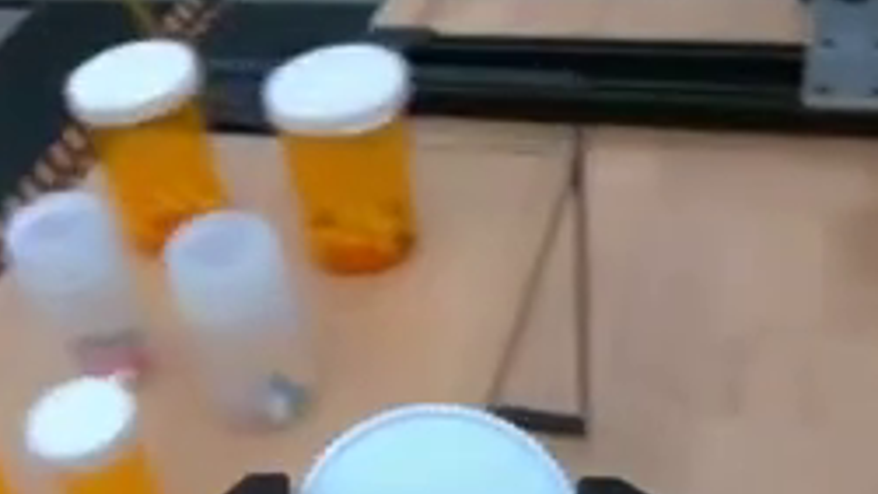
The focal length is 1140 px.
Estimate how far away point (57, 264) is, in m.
0.337
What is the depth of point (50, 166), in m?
2.358
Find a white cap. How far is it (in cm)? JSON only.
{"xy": [337, 92], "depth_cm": 35.7}
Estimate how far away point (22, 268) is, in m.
0.340
